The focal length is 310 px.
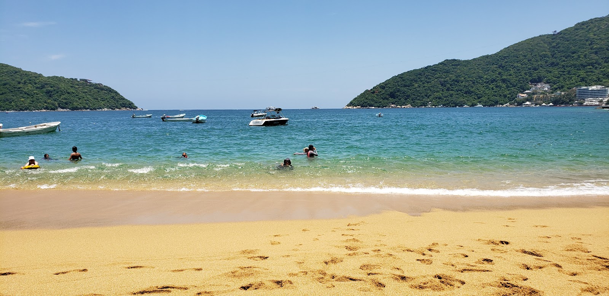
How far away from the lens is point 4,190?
10289 mm

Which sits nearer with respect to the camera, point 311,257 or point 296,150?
point 311,257

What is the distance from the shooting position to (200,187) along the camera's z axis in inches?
418

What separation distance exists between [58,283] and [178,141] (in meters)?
24.0

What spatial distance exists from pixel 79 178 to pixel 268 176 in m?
7.30

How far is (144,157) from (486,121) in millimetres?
50117

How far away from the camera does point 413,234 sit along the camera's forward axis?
579cm

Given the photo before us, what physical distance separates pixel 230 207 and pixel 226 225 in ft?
4.87

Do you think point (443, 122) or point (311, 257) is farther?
point (443, 122)

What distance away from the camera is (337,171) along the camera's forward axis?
13.1 metres

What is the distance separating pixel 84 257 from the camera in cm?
487

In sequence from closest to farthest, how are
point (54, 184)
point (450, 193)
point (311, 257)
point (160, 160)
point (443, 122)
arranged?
point (311, 257) → point (450, 193) → point (54, 184) → point (160, 160) → point (443, 122)

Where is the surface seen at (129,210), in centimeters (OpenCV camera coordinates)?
(-448, 160, 790)

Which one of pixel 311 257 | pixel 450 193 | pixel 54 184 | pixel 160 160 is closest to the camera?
pixel 311 257

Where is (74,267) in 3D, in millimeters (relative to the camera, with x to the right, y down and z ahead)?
(-3296, 1712, 4422)

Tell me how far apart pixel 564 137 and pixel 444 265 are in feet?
93.5

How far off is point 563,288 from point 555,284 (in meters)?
0.09

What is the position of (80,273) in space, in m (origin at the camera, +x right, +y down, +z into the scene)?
(-3.04, 1.70, 4.18)

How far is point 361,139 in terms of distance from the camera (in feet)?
89.0

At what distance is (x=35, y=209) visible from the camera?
7.96m

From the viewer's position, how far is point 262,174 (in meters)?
12.6

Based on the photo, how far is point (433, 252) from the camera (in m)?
4.83

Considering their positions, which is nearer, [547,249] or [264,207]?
[547,249]
